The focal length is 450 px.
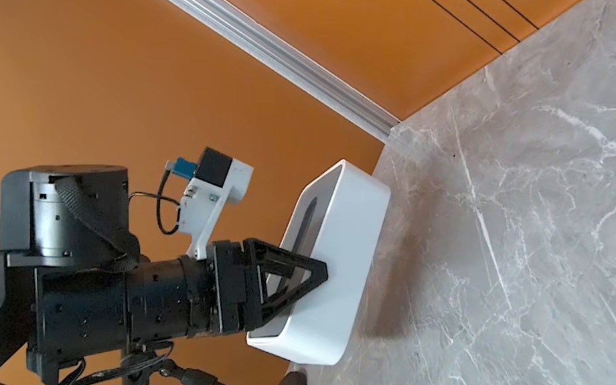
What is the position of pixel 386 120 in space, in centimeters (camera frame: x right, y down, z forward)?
(16.4, -13.8, 90.4)

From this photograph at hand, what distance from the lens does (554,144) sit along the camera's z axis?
370 mm

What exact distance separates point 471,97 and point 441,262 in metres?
0.25

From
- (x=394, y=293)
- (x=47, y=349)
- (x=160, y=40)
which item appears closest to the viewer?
(x=47, y=349)

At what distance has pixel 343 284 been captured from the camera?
41.9 centimetres

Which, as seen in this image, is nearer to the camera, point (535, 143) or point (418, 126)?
point (535, 143)

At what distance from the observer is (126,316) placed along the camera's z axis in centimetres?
35.3

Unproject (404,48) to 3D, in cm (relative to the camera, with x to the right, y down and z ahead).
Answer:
(15.8, -21.8, 70.7)

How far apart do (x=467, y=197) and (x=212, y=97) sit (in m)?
0.54

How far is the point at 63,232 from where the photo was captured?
1.093 feet

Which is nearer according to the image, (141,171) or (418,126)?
(418,126)

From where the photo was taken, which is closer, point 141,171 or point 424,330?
point 424,330

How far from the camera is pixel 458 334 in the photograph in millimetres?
376

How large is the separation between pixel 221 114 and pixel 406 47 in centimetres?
35.5

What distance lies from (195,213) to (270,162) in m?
0.46

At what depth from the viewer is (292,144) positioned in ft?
2.89

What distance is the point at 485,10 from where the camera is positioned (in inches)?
22.01

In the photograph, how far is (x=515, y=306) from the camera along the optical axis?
0.32 meters

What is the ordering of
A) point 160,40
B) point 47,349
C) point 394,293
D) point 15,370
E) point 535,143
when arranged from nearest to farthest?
1. point 47,349
2. point 535,143
3. point 394,293
4. point 15,370
5. point 160,40

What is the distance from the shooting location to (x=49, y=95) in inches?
31.08

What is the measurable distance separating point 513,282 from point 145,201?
622mm

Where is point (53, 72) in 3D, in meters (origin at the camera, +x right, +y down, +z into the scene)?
(-0.392, -0.179, 0.796)

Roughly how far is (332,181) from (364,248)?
8.3 centimetres
